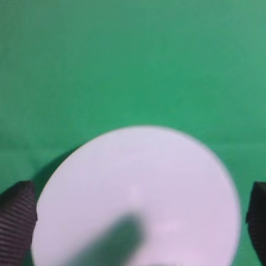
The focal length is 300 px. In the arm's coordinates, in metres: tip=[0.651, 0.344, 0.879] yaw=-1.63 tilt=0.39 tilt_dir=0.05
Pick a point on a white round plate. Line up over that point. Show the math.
White round plate: pixel (151, 166)
Spot straight below the gripper: (147, 179)
Error right in the picture ~ 0.003 m
Error up in the picture ~ 0.008 m
Picture right, in the arm's axes = (cos(yaw), sin(yaw)) = (cos(-1.63), sin(-1.63)) = (-0.059, -0.998)
Picture up, in the arm's axes = (-sin(yaw), cos(yaw)) = (0.998, -0.059)
Move = error right * picture right + error up * picture up = 0.003 * (-0.059, -0.998) + 0.008 * (0.998, -0.059) = (0.008, -0.003) m
Goal = tip + move = (0.651, 0.344) + (0.008, -0.003) = (0.659, 0.341) m
Distance to move = sqrt(0.008**2 + (-0.003)**2) = 0.009 m
Already lined up (within 0.02 m)? 0.009 < 0.02, so yes
